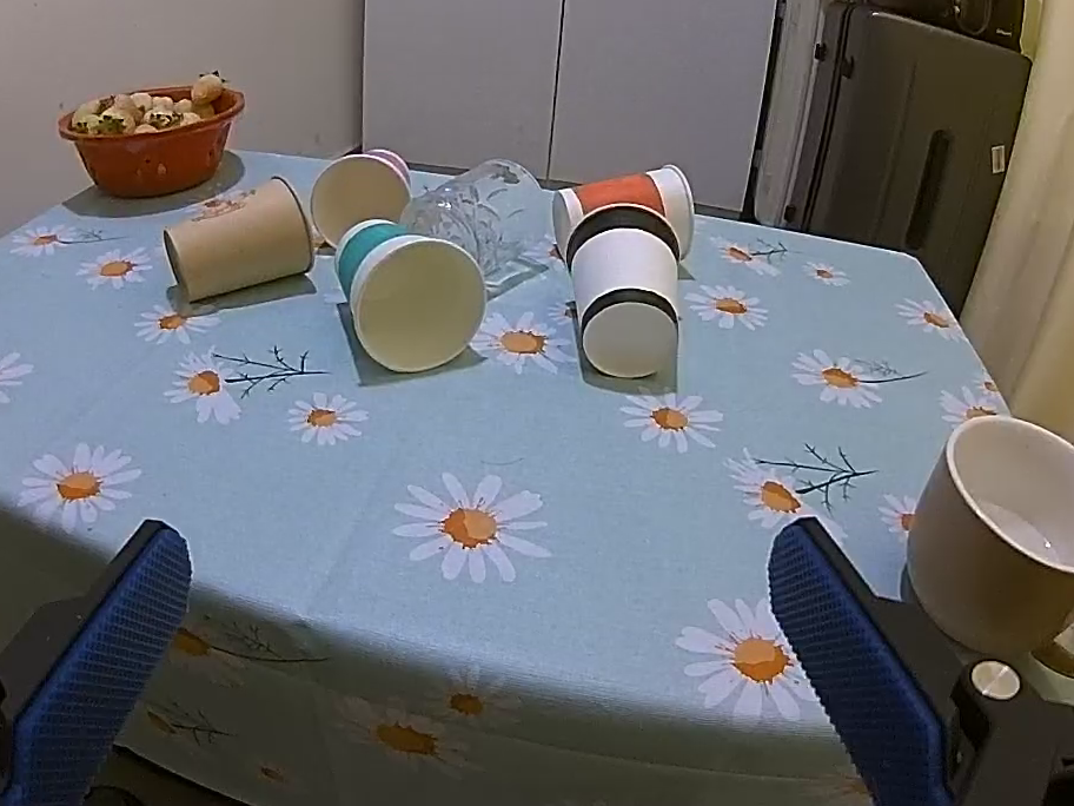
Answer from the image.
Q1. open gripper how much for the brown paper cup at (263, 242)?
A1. Maybe 0.051 meters.

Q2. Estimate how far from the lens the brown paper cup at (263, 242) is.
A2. Approximately 0.450 meters.

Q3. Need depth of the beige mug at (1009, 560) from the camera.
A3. Maybe 0.201 meters.

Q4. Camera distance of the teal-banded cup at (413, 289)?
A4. Looks like 0.384 meters.

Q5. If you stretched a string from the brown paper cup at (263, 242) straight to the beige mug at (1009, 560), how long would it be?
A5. Somewhere around 0.438 meters.

